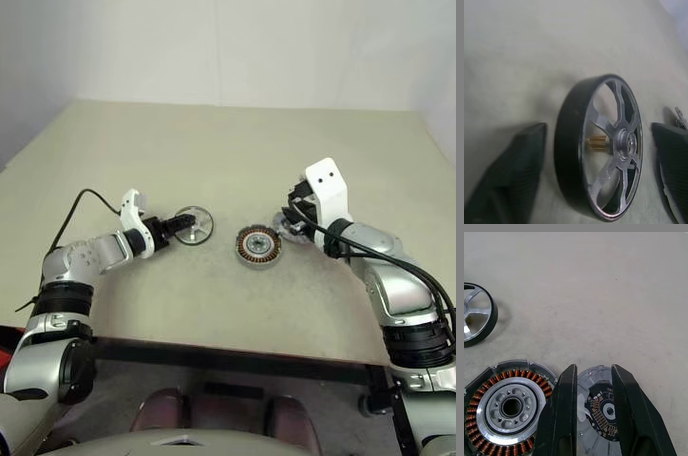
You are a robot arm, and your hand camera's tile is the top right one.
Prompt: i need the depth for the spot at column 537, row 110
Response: Depth: 10.4 centimeters.

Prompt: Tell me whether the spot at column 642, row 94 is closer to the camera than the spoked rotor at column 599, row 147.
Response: No

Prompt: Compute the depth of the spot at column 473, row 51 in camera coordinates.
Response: Its depth is about 9.0 centimeters.

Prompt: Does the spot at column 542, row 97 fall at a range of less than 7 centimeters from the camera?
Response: No

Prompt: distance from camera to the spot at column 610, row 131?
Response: The depth is 11.2 centimeters.

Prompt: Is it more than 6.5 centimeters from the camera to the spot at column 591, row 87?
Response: Yes

